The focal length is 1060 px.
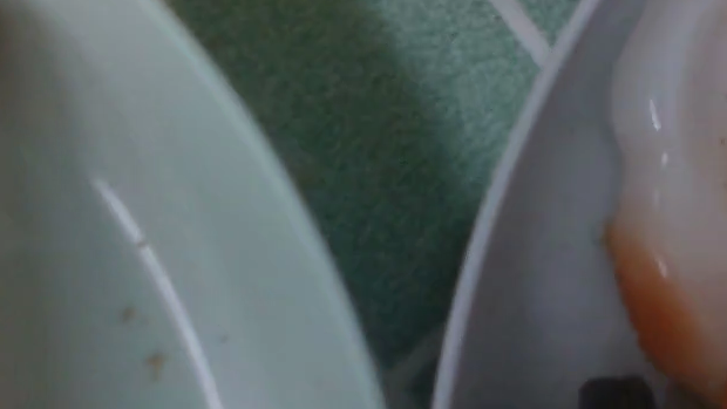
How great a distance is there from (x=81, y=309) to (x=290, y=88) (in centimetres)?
3.4

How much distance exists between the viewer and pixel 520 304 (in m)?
0.118

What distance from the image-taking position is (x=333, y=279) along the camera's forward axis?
0.340 feet

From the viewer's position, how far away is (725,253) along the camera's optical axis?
117mm

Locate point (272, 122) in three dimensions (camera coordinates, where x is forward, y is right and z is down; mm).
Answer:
(123, -10, -9)

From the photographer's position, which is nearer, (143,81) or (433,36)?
(143,81)

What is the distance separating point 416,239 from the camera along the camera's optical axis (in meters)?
0.128

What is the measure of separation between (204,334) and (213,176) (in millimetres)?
17

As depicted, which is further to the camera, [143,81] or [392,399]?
[392,399]

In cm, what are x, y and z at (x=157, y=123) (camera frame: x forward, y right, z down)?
(10.3, -1.9, -0.8)

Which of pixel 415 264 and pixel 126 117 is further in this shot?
pixel 415 264

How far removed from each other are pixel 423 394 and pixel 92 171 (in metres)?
0.047

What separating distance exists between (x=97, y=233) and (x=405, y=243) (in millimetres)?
36

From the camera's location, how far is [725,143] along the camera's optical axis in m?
0.118

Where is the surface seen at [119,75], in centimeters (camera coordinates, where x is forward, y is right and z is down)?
(10.1, -2.2, -1.2)

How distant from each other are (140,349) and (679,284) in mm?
58

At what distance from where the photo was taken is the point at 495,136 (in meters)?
0.130

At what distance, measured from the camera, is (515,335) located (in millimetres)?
117

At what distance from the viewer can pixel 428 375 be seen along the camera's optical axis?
127 millimetres

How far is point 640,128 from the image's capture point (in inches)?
4.69
